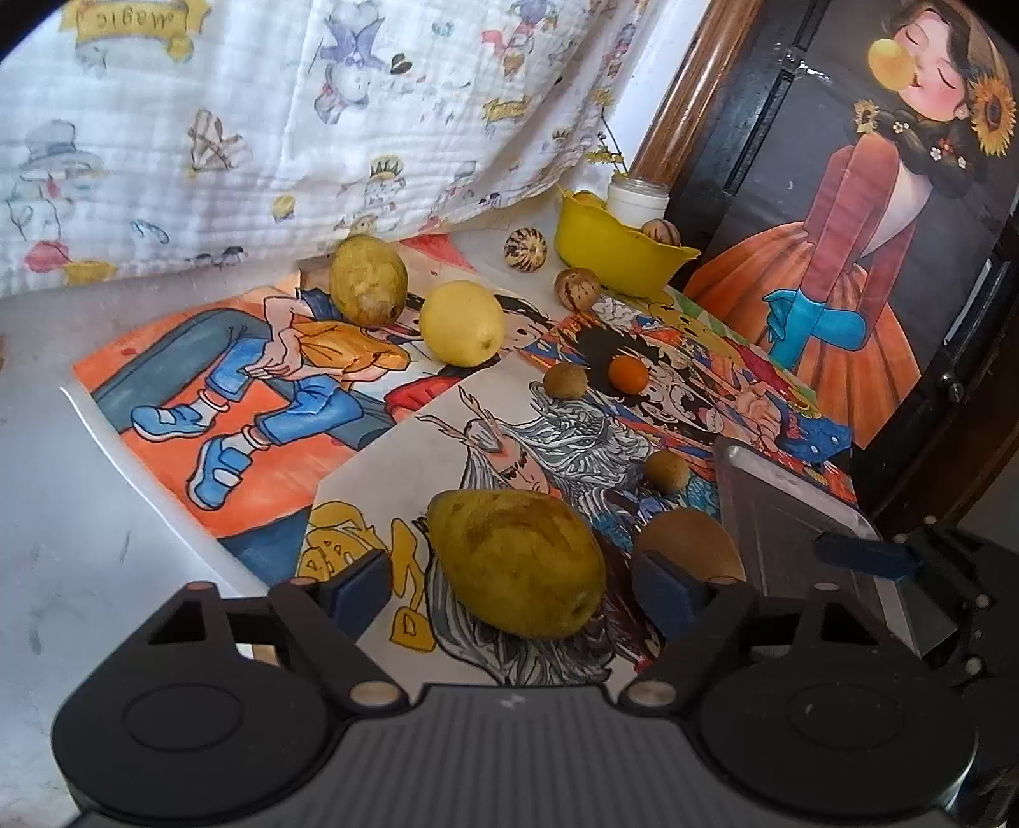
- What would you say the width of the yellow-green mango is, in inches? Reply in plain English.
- The yellow-green mango: about 2.3 inches.
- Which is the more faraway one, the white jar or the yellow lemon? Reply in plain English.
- My answer is the white jar.
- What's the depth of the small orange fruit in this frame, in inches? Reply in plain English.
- Around 14.4 inches.
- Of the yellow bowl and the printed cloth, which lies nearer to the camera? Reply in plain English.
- I'd say the printed cloth.
